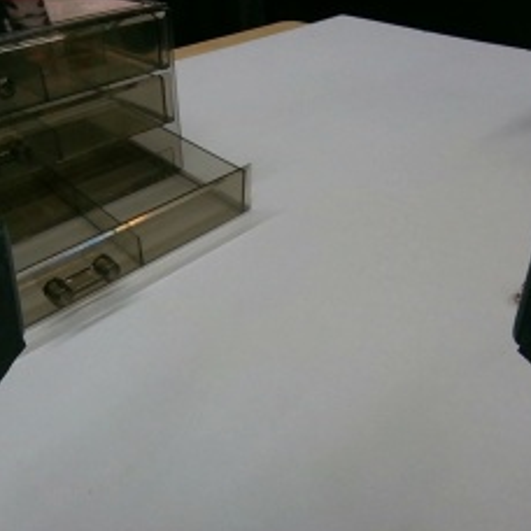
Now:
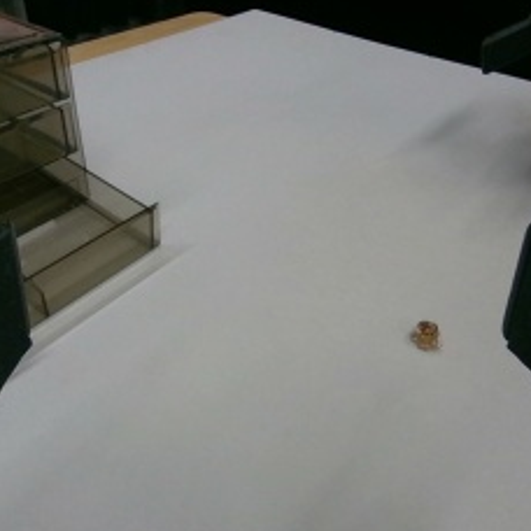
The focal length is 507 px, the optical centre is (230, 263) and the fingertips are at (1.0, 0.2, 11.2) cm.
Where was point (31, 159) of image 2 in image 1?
[129, 126]
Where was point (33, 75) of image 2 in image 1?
[136, 47]
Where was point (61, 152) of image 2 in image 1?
[158, 121]
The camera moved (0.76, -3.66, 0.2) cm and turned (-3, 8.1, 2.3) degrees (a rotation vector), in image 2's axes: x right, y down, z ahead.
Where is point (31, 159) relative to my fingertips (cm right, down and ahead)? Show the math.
Same point in image 1: (129, 126)
Lens distortion: small
Without the rotation = (129, 126) rotated by (3, -8.1, -2.3) degrees = (43, 97)
Shift in y = 97 − 159 = -62 px
Pixels from centre = 97 − 263 = -166 px
Depth = (focal length × move down − pixels from centre × move ahead) ÷ shift = (507 × (-3.66) − (-166) × 0.2) ÷ (-62) = (-1855.62 − (-33.2)) ÷ (-62) = -1822.42 ÷ (-62) = 29.4 cm
Right of the camera = (x − centre x) × depth ÷ focal length = (31 − 230) × 29.4 ÷ 507 = -11.5 cm
Down from the camera = (y − centre y) × depth ÷ focal length = (159 − 263) × 29.4 ÷ 507 = -6.0 cm
From the fingertips = (right, down, depth) − fingertips = (-11.5, -6.0, 29.4) − (1.0, 0.2, 11.2) = (-12.5, -6.2, 18.2) cm
Between the fingers? no
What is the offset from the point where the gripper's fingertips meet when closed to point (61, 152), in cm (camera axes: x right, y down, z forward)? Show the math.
Same point in image 1: (158, 121)
Lens distortion: small
Without the rotation = (158, 121) rotated by (3, -8.1, -2.3) degrees = (74, 91)
Shift in y = 91 − 152 = -61 px
Pixels from centre = 91 − 263 = -172 px
Depth = (focal length × move down − pixels from centre × move ahead) ÷ shift = (507 × (-3.66) − (-172) × 0.2) ÷ (-61) = (-1855.62 − (-34.4)) ÷ (-61) = -1821.22 ÷ (-61) = 29.9 cm
Right of the camera = (x − centre x) × depth ÷ focal length = (61 − 230) × 29.9 ÷ 507 = -10.0 cm
Down from the camera = (y − centre y) × depth ÷ focal length = (152 − 263) × 29.9 ÷ 507 = -6.5 cm
From the fingertips = (right, down, depth) − fingertips = (-10.0, -6.5, 29.9) − (1.0, 0.2, 11.2) = (-11.0, -6.7, 18.7) cm
Between the fingers? no
